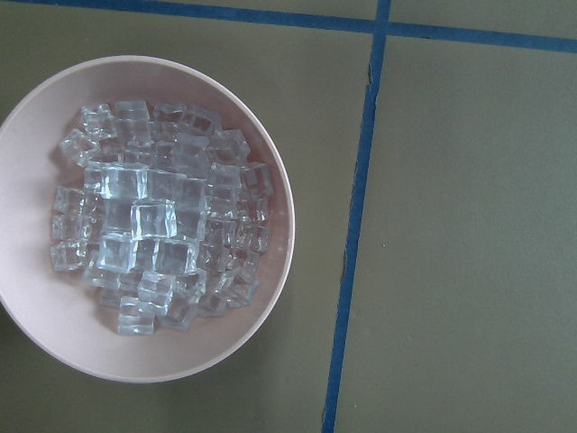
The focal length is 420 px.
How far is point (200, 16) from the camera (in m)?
0.338
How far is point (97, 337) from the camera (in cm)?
29.5
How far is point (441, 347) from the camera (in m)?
0.344
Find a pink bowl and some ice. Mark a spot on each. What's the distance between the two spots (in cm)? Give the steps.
Pink bowl: at (52, 306), depth ≈ 29.5 cm
Ice: at (153, 216), depth ≈ 29.7 cm
Offset in the image plane ≈ 9.5 cm
Depth offset = 29.7 - 29.5 = 0.2 cm
Total distance = sqrt(offset in the image plane^2 + depth offset^2) = sqrt(9.5^2 + 0.2^2) = 9.5 cm
